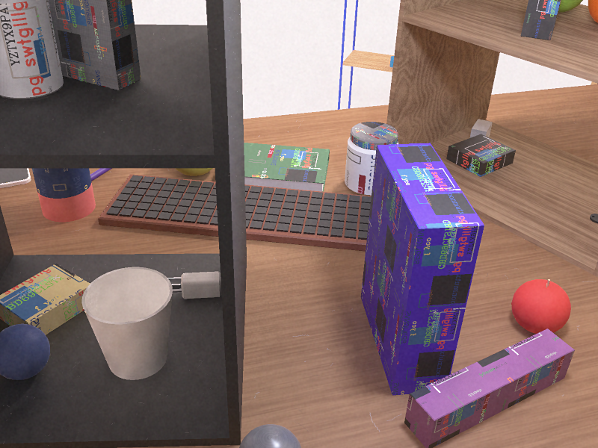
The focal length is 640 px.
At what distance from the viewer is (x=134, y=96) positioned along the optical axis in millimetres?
521

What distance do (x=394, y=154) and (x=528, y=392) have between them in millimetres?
285

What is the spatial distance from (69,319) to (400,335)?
38.2 cm

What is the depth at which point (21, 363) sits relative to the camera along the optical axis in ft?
2.078

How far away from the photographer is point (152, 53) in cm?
60.7

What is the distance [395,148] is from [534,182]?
1.502ft

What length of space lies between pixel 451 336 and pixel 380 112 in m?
0.723

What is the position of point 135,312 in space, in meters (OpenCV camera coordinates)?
(-0.179, 0.097, 0.700)

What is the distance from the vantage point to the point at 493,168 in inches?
41.79

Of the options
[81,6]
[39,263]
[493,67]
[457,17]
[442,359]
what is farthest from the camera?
[493,67]

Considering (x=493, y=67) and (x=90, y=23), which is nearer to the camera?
(x=90, y=23)

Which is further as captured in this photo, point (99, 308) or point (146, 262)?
point (146, 262)

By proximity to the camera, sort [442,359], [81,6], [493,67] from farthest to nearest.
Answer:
[493,67]
[442,359]
[81,6]

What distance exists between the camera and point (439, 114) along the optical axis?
3.690 ft

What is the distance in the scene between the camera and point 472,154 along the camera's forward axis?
1058 millimetres

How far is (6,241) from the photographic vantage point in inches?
32.13

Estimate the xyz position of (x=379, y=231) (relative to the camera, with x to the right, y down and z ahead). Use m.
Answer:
(0.087, 0.008, 0.691)

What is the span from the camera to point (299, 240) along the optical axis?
88.7cm

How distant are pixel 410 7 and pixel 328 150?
0.266 metres

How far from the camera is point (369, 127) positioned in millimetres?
992

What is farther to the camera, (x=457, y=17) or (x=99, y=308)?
(x=457, y=17)

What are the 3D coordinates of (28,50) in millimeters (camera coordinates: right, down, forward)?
(-204, -131, 484)

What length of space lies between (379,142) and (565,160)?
374 mm
